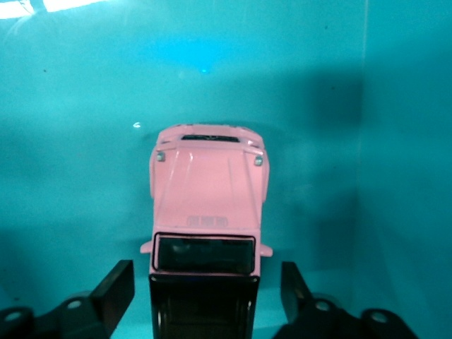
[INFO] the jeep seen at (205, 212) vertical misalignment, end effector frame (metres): 0.05 up
